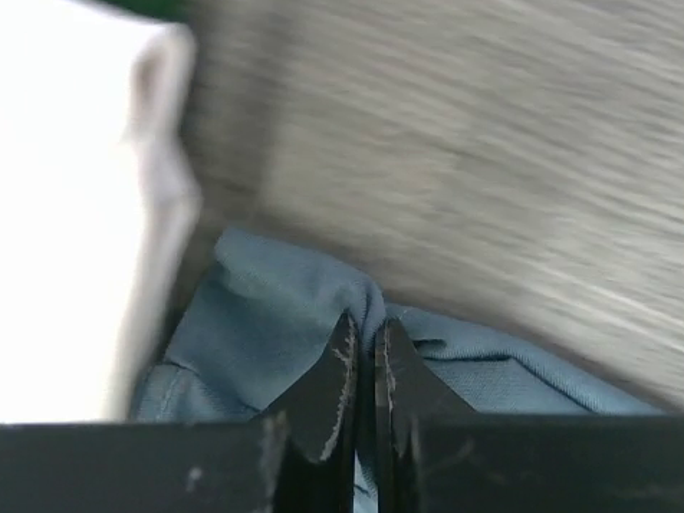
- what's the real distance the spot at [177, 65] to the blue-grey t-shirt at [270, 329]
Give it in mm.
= 74
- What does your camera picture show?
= My dark gripper fingers are pinching a fold of blue-grey fabric over a greyish wood-grain surface, with something white and cloth-like at the left.
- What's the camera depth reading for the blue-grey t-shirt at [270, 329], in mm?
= 157
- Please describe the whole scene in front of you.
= I'm looking down at a greyish-brown surface with a wood-like grain, where a piece of blue-grey fabric lies bunched between my two dark gripper fingers. A bright white, blurry item that looks like folded cloth fills the left side. A small patch of something green shows at the top left edge.
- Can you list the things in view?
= Blue-grey fabric, white cloth-like item, wood-grain surface, dark gripper fingers, bit of something green
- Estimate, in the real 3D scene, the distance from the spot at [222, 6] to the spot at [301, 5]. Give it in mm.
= 19
